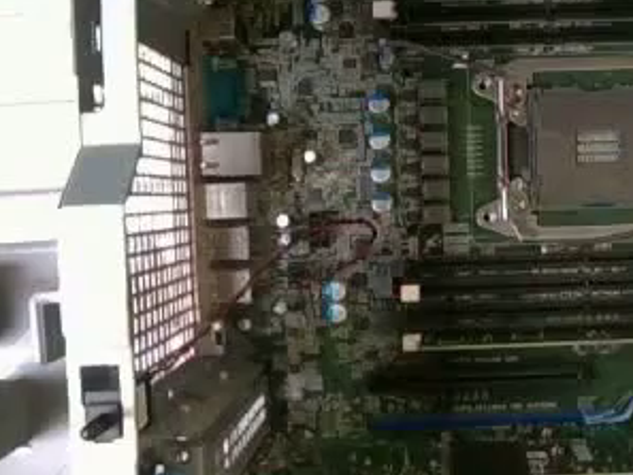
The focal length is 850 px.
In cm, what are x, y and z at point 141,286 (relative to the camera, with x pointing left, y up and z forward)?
(4.7, -1.4, 24.0)

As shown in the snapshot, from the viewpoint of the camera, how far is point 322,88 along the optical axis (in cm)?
35.5

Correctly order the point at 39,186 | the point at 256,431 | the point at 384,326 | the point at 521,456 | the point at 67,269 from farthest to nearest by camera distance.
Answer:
1. the point at 39,186
2. the point at 384,326
3. the point at 256,431
4. the point at 67,269
5. the point at 521,456

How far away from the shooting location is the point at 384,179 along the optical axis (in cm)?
34.6

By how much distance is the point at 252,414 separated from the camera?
1.082 ft

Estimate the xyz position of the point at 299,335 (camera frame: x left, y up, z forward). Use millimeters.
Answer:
(6, -41, 361)

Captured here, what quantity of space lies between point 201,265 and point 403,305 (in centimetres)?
8.2

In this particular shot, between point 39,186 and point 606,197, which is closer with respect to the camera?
point 606,197

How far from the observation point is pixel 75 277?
217 mm

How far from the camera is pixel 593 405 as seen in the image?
345 mm

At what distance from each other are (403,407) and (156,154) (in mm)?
151

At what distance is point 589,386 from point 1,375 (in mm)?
261

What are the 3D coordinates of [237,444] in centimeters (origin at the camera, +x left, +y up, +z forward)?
(2.7, -7.3, 30.3)

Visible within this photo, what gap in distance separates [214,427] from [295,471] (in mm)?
54

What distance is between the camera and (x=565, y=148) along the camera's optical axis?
343 millimetres

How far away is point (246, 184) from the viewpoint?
338 millimetres

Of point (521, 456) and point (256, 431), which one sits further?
point (256, 431)

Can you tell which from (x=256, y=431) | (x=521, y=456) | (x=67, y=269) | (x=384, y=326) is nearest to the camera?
(x=521, y=456)

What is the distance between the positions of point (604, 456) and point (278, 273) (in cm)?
14.9

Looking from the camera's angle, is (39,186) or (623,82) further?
(39,186)

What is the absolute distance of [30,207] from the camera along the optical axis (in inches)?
15.61

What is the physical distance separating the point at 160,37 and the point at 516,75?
146 mm

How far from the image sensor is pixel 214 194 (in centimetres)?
33.3
